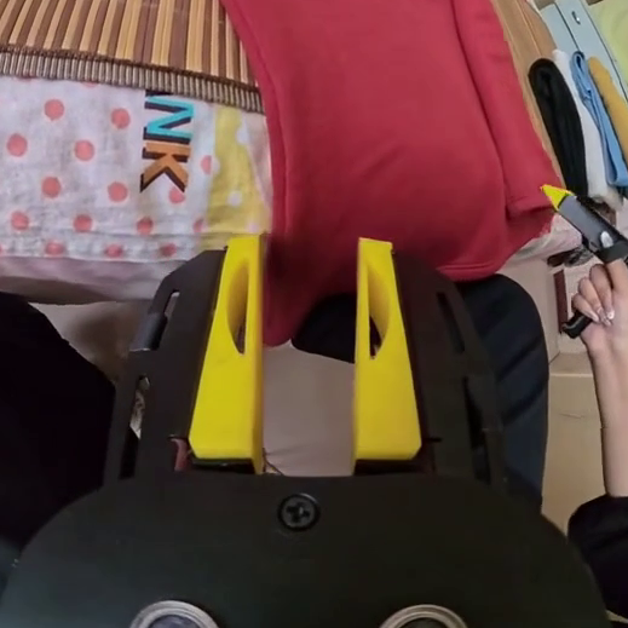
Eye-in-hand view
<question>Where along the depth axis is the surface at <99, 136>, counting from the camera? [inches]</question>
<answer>around 5.4 inches</answer>
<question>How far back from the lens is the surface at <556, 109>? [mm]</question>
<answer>around 588 millimeters</answer>
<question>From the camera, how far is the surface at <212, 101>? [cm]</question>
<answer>around 16.5 centimeters</answer>
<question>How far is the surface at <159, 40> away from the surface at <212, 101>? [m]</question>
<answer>around 0.050 meters</answer>
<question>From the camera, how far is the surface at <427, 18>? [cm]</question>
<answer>around 28.8 centimeters</answer>
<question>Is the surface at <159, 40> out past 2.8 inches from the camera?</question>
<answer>yes</answer>
